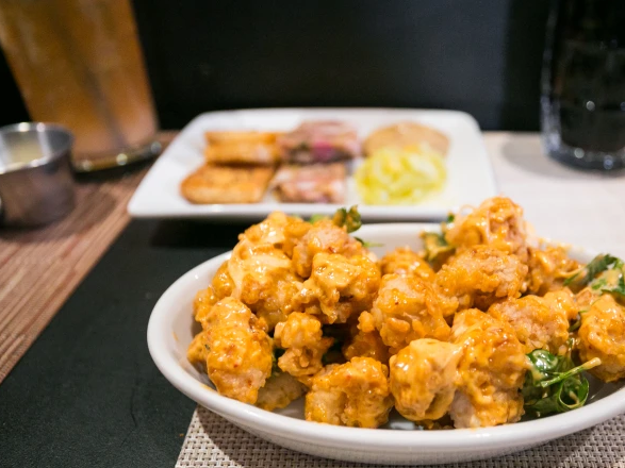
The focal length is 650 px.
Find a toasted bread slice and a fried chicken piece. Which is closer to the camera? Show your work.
Toasted bread slice: pixel (226, 184), depth ≈ 43.7 cm
Fried chicken piece: pixel (488, 371), depth ≈ 24.6 cm
Comparison: 24.6 < 43.7
Answer: fried chicken piece
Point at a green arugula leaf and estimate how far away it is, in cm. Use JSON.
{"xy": [555, 384], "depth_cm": 25.7}
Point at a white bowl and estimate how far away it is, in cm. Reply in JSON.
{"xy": [395, 432], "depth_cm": 23.3}
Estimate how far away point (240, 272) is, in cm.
27.4
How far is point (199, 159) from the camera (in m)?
0.48
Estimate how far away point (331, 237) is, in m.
0.28
